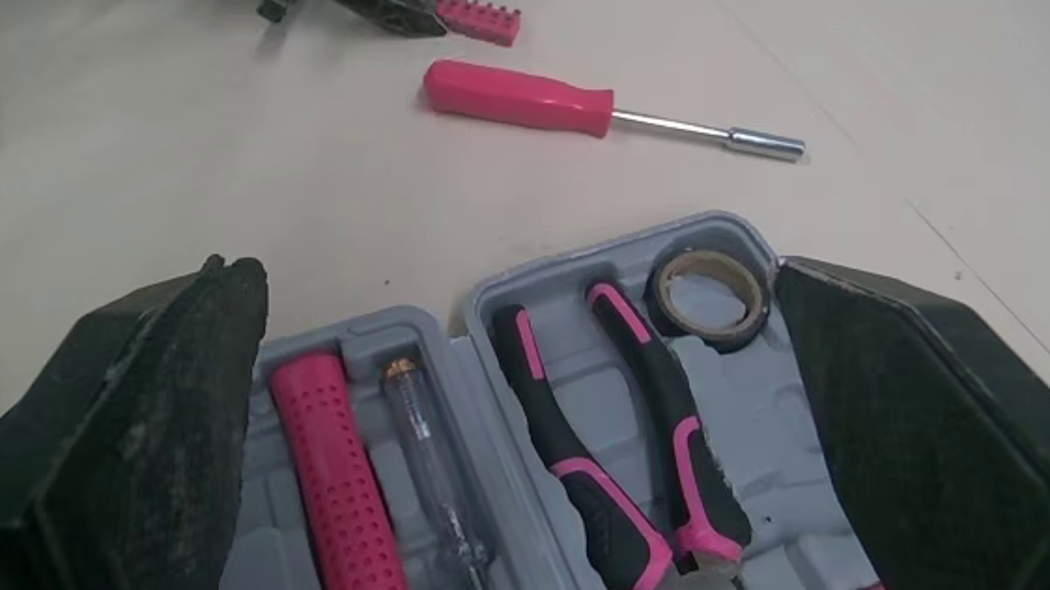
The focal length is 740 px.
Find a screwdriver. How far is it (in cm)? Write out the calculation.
Location: (462, 88)
Edges: (424, 82), (803, 146)
Size in pixels = sqrt((803 - 424)^2 + (146 - 82)^2) = 384 px
True size ≈ 17.1 cm
Depth = focal length * true size / size in pixels = 740 * 17.1 / 384 = 33.0 cm
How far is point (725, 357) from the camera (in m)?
0.26
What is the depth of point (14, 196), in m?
0.30
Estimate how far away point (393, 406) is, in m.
0.24
